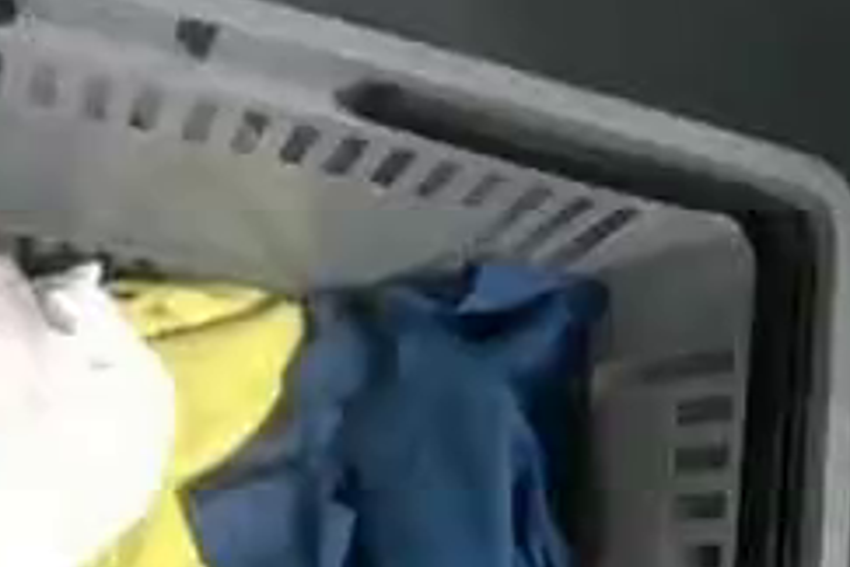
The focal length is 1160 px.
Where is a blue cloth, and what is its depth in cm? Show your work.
Pixel: (379, 523)
Edge pixels: (213, 477), (557, 513)
Span in pixels = √((557 − 213)² + (513 − 477)²) = 346 px
Physical span ≈ 13.4 cm
Distance from the camera = focal length × physical span / span in pixels = 1160 × 13.4 / 346 = 44.9 cm
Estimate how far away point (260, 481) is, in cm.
45.3
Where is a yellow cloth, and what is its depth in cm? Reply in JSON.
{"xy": [222, 334], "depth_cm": 46.3}
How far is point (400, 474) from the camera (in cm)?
43.6
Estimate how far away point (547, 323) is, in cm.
43.5
